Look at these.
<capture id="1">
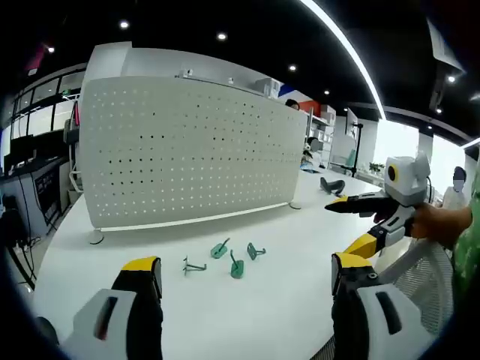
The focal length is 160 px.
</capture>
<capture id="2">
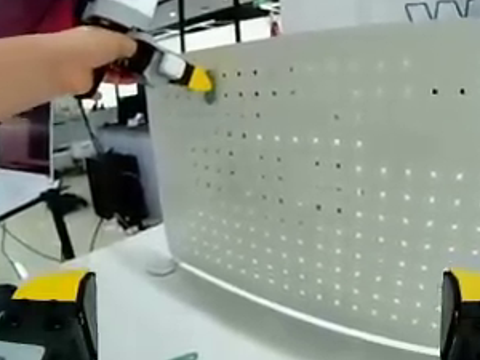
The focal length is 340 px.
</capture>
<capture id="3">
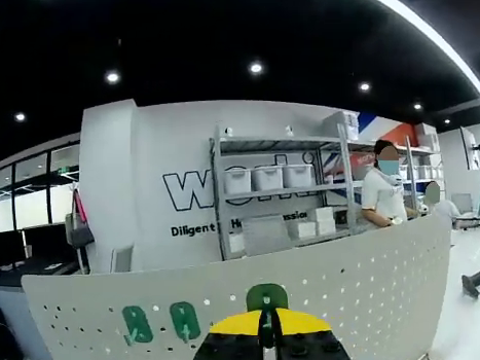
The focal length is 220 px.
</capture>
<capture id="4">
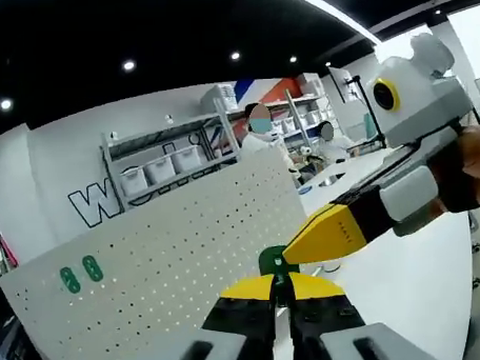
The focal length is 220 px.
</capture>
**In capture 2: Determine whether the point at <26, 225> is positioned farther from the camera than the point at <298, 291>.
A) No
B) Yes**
B)

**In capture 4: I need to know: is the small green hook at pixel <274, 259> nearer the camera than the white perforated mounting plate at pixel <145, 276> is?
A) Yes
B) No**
A)

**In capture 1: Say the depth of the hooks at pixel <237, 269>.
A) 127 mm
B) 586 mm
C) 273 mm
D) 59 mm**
C)

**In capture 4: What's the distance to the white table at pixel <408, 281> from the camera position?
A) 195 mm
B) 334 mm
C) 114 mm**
B)

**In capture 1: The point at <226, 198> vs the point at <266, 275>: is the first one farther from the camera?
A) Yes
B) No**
A)

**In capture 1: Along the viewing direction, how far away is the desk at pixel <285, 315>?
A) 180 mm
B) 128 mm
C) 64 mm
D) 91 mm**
A)

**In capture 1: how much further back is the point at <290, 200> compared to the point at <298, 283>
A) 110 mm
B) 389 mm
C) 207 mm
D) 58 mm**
B)

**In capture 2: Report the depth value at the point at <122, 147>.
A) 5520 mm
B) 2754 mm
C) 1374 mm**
B)

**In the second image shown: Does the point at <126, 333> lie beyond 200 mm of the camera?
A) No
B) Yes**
B)

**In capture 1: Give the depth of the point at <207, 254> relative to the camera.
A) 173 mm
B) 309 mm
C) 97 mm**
B)

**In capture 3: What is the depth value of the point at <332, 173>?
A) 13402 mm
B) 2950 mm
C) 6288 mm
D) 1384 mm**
B)

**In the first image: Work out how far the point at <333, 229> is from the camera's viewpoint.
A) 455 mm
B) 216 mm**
A)

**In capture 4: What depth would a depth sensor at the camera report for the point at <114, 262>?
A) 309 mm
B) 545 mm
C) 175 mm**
A)

